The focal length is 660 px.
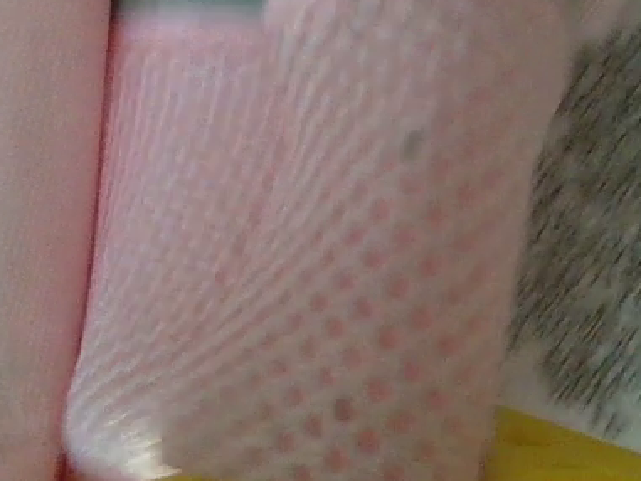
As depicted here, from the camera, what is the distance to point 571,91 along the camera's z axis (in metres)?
0.14

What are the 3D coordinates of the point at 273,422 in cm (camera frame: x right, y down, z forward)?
(-0.5, 2.1, 7.8)

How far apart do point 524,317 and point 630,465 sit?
81 mm

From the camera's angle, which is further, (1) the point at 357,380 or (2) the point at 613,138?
(2) the point at 613,138

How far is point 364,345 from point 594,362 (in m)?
0.08

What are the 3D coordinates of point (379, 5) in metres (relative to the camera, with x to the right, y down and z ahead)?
(0.008, -0.034, 0.092)

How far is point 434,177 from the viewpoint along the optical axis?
0.272 feet

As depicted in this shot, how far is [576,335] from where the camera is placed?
0.14 meters

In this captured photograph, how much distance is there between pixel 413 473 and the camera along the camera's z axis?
7.5cm

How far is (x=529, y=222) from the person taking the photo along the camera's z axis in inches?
5.83

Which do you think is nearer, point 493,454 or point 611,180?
point 493,454

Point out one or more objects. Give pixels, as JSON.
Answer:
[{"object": "mesh pocket", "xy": [352, 291]}]

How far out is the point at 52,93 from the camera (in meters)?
0.15

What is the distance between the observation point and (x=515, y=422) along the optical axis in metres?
0.08

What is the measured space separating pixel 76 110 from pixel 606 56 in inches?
4.71

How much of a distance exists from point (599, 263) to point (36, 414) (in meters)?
0.12

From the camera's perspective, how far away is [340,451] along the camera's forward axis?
0.08 m
